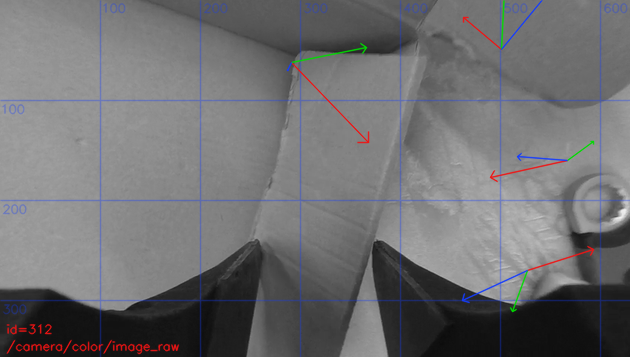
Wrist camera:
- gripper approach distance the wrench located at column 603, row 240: 0.8cm
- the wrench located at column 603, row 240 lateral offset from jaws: 14.7cm right
